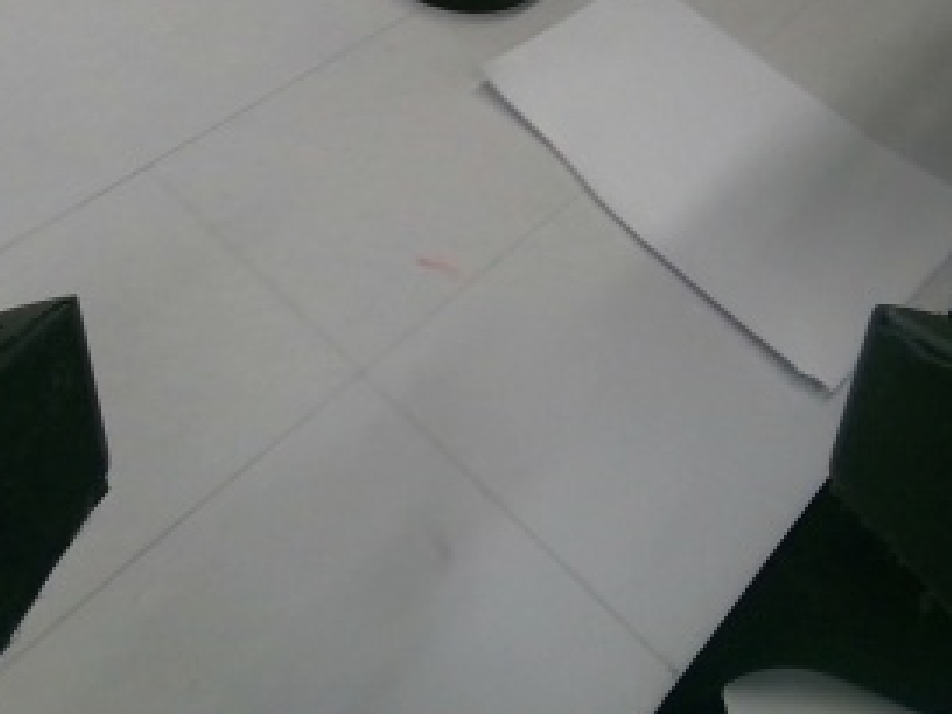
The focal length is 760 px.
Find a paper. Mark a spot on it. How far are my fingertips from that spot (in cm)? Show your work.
Where the fingertips would meet: at (450, 366), depth ≈ 10.8 cm
Paper: at (785, 211), depth ≈ 24.6 cm
Forward = object depth - fingertip depth = 24.6 - 10.8 = 13.8 cm
Right of the fingertips ≈ 11.5 cm
Down from the fingertips ≈ -5.7 cm
Distance = √(forward² + right² + down²) = √(13.8² + 11.5² + (-5.7)²) = 18.8 cm
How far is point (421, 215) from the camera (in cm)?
22.8
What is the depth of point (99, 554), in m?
0.172
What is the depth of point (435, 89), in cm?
25.2
